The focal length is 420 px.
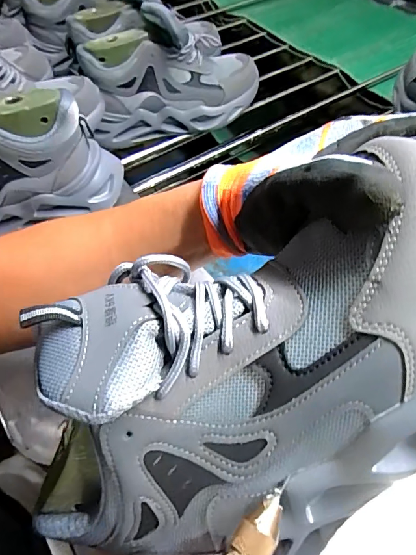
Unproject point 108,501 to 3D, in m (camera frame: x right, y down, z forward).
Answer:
(-0.048, 0.109, 0.200)

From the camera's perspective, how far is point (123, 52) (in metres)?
0.588

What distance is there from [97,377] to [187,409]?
44mm

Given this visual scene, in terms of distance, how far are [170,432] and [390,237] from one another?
12.5 centimetres

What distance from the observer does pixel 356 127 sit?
0.700 ft

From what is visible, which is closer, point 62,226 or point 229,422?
point 229,422

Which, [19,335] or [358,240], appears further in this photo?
[19,335]

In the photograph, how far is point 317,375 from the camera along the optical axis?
0.563ft

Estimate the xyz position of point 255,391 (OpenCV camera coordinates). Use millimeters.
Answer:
(21, 51, 184)

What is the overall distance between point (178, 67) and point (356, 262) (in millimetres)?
554

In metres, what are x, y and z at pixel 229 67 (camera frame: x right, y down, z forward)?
(0.034, -0.330, 0.669)

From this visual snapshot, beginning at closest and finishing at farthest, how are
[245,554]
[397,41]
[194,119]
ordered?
[245,554]
[194,119]
[397,41]

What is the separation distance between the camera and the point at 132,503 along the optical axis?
0.645 ft

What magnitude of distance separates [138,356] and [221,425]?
5.1cm

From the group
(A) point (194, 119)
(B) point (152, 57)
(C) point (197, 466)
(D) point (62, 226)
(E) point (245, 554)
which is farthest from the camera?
(A) point (194, 119)

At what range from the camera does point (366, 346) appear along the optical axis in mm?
163

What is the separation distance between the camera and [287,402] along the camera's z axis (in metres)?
0.176

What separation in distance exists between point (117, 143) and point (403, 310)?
58.7cm

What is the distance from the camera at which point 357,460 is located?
0.598 ft

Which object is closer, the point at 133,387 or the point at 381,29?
the point at 133,387

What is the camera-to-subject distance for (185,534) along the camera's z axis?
207mm

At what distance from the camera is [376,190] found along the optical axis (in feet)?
0.503

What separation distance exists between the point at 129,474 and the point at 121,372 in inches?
2.17
